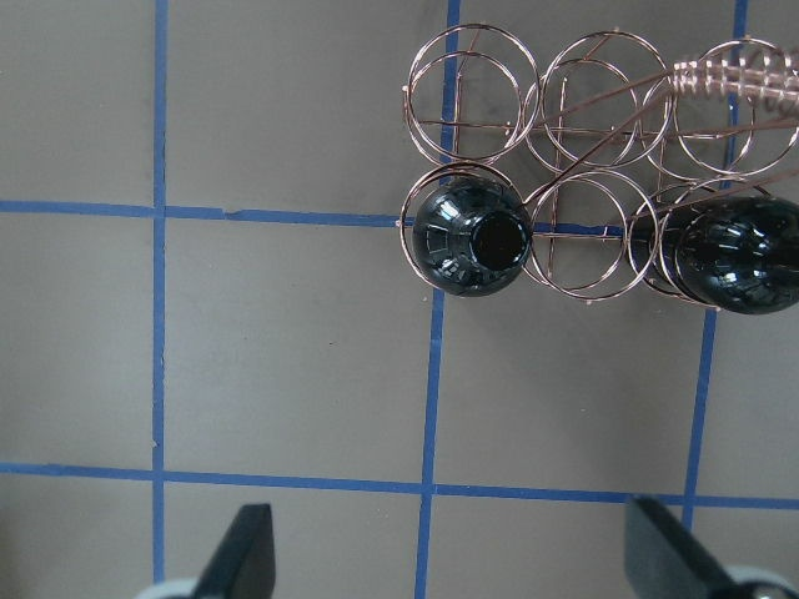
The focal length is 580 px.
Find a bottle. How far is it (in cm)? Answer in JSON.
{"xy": [472, 227], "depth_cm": 24.8}
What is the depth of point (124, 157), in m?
0.49
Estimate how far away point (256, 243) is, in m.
0.50
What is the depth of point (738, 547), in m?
0.53
